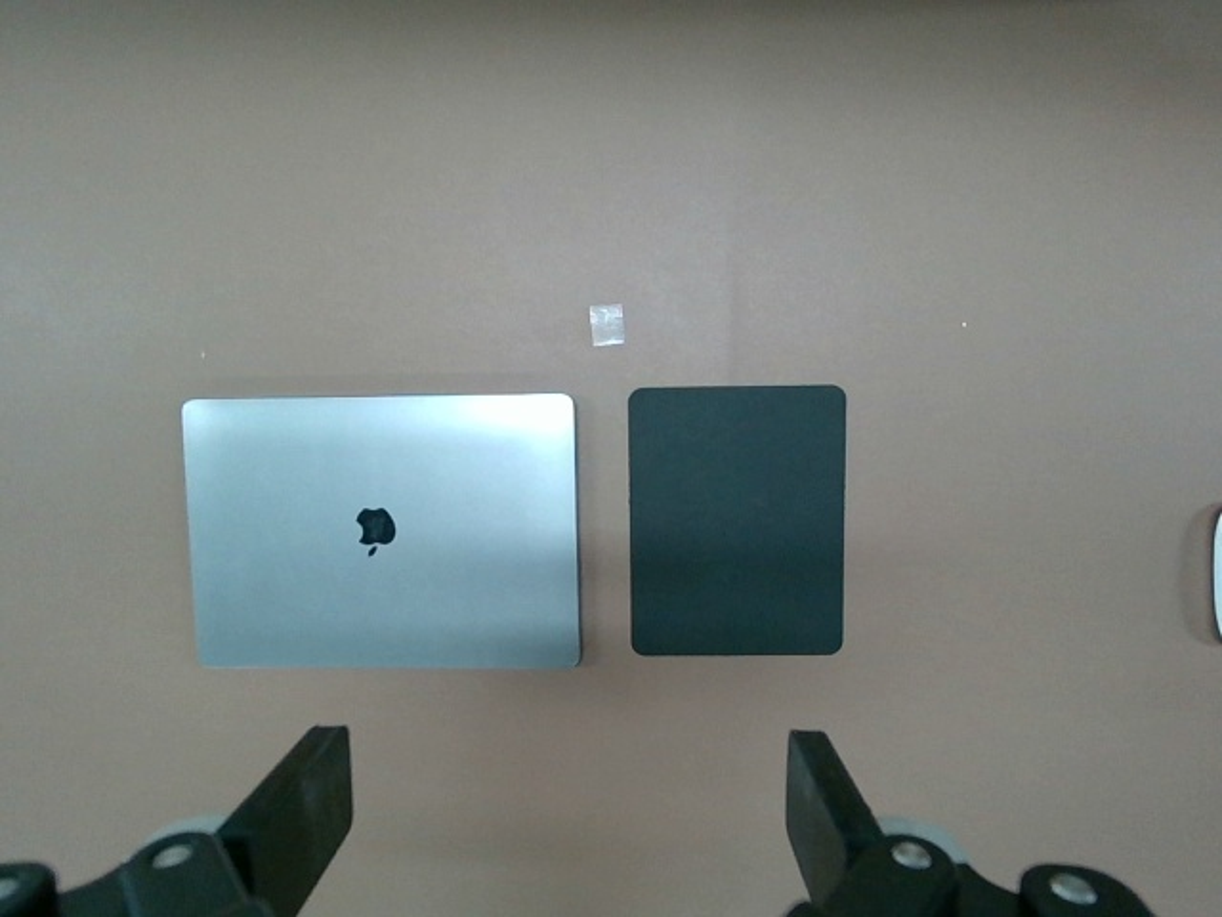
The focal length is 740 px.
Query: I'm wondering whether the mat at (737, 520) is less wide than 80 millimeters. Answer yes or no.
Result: no
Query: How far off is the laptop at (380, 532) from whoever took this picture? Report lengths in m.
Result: 0.567 meters
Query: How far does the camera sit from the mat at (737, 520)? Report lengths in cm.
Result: 56.6 centimeters
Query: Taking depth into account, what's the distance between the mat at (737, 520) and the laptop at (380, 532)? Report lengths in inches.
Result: 10.8 inches
